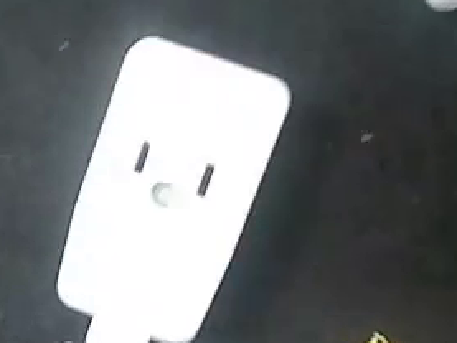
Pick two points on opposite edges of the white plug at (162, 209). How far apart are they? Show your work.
True size ≈ 2.9 cm
Opposite edges: (83, 182), (238, 235)
Size in the image = √((238 - 83)² + (235 - 182)²) = 164 px
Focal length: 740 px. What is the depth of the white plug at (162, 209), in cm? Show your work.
Depth = focal length × true size / size in the image = 740 × 2.9 / 164 = 13.1 cm
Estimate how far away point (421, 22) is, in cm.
14.1
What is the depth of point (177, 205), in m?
0.131
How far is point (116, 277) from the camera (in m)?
0.134
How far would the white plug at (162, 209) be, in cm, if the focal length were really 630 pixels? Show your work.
Depth = focal length × true size / size in the image = 630 × 2.9 / 164 = 11.1 cm
